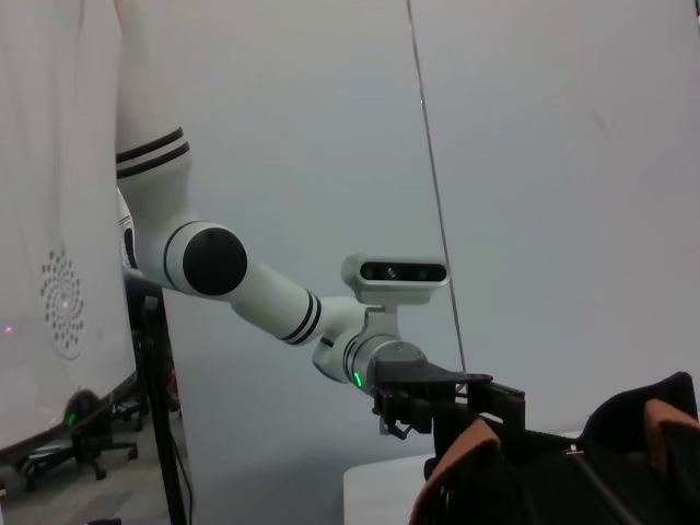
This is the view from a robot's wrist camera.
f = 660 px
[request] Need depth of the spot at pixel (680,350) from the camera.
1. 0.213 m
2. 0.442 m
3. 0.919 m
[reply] 3. 0.919 m
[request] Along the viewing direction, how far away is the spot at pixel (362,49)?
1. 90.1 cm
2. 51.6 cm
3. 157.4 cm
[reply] 1. 90.1 cm
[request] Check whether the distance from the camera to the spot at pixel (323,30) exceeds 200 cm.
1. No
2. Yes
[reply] 1. No
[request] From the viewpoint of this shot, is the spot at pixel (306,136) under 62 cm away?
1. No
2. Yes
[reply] 1. No
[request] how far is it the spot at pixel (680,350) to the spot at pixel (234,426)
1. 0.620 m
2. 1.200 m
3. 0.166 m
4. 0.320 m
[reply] 1. 0.620 m
